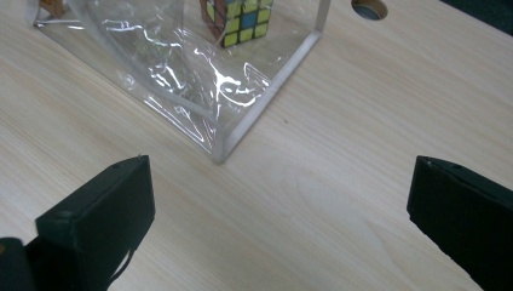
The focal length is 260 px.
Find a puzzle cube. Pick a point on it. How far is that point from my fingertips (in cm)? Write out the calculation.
Where the fingertips would meet: pixel (276, 160), depth ≈ 11.2 cm
Puzzle cube: pixel (236, 18), depth ≈ 25.7 cm
Ahead = object depth - fingertip depth = 25.7 - 11.2 = 14.5 cm
Right of the fingertips ≈ -2.8 cm
Down from the fingertips ≈ -13.0 cm
Total distance = √(ahead² + right² + down²) = √(14.5² + (-2.8)² + (-13.0)²) = 19.7 cm
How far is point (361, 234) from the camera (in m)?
0.22
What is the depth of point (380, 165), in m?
0.25
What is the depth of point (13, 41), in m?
0.26
